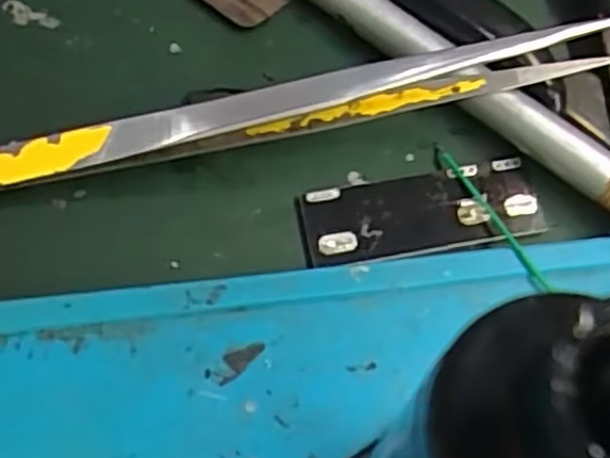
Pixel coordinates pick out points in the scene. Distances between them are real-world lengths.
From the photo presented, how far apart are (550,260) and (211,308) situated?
6.1 cm

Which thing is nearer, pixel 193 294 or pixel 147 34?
pixel 193 294

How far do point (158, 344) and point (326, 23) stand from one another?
2.83 inches

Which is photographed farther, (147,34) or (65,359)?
(147,34)

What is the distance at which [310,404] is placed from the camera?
0.125m

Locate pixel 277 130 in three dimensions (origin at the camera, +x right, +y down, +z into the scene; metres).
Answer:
(-0.005, -0.018, 0.137)

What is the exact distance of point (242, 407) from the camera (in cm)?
12.4

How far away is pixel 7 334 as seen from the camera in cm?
12.9

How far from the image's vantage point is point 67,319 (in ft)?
0.425

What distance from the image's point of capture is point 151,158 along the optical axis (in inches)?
5.43

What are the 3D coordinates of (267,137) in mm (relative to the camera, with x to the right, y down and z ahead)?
(-7, -16, 138)

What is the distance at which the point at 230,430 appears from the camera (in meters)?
0.123

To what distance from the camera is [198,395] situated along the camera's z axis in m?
0.126

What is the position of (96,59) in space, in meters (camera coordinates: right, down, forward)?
(-0.041, -0.034, 0.155)

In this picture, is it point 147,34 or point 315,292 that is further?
point 147,34

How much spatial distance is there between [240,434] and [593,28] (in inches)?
3.52

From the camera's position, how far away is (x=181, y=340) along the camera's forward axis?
0.129 m

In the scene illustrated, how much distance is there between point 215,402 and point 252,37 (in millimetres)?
74

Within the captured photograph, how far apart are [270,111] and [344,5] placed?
3.4 cm

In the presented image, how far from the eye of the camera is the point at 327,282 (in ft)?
0.434
